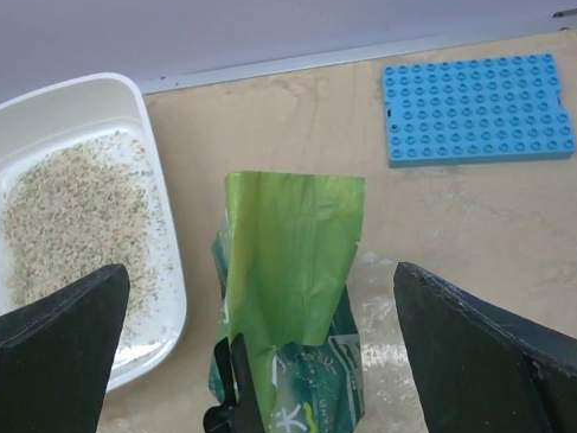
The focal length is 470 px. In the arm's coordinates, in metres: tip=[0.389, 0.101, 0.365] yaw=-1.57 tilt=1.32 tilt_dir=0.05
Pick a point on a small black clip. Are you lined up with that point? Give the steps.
Small black clip: pixel (233, 425)
Spot straight below the gripper: (319, 369)
Offset right in the picture ≈ -0.046 m
Offset up in the picture ≈ -0.041 m
Picture right, in the arm's axes = (cos(yaw), sin(yaw)) = (cos(-1.57), sin(-1.57)) = (0.001, -1.000)
Picture up, in the arm's axes = (-sin(yaw), cos(yaw)) = (1.000, 0.001)
Move = offset right × picture right + offset up × picture up = -0.046 × (0.001, -1.000) + (-0.041) × (1.000, 0.001) = (-0.041, 0.046) m
Target = tip + move = (0.389, 0.101) + (-0.041, 0.046) = (0.348, 0.147) m
Distance to move = √((-0.041)² + 0.046²) = 0.062 m
Lined up (within 0.02 m)? 0.062 ≥ 0.02, so no
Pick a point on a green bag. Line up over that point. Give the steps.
Green bag: pixel (283, 249)
Spot straight below the gripper: (319, 369)
Offset right in the picture ≈ -0.016 m
Offset up in the picture ≈ 0.073 m
Picture right, in the arm's axes = (cos(yaw), sin(yaw)) = (cos(-1.57), sin(-1.57)) = (0.001, -1.000)
Picture up, in the arm's axes = (-sin(yaw), cos(yaw)) = (1.000, 0.001)
Move = offset right × picture right + offset up × picture up = -0.016 × (0.001, -1.000) + 0.073 × (1.000, 0.001) = (0.073, 0.016) m
Target = tip + move = (0.389, 0.101) + (0.073, 0.016) = (0.462, 0.117) m
Distance to move = √(0.073² + 0.016²) = 0.075 m
Already lined up (within 0.02 m)? 0.075 ≥ 0.02, so no
